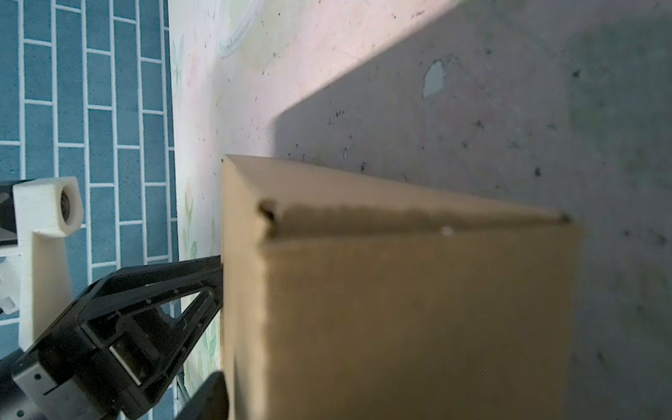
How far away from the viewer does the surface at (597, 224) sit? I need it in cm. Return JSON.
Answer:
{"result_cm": 8.8}
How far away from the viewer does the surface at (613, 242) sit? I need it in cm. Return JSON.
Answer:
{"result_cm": 8.6}
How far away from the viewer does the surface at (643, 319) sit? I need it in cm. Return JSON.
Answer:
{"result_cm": 8.3}
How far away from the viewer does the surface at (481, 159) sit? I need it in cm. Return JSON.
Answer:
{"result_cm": 11.3}
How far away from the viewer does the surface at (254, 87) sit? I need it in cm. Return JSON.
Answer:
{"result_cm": 27.5}
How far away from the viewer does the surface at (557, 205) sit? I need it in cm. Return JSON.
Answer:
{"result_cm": 9.6}
